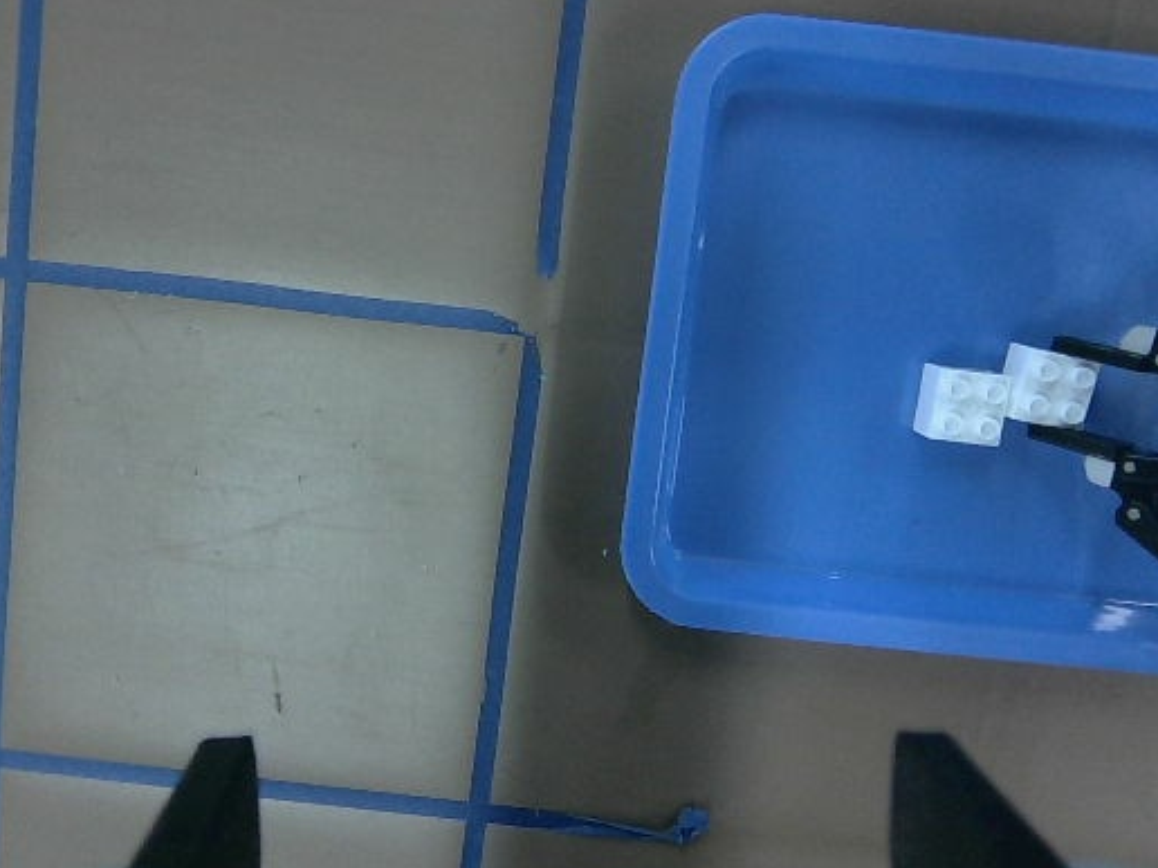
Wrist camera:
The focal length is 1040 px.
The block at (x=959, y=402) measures 0.037 m across.
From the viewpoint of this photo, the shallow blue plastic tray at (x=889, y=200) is 0.470 m away.
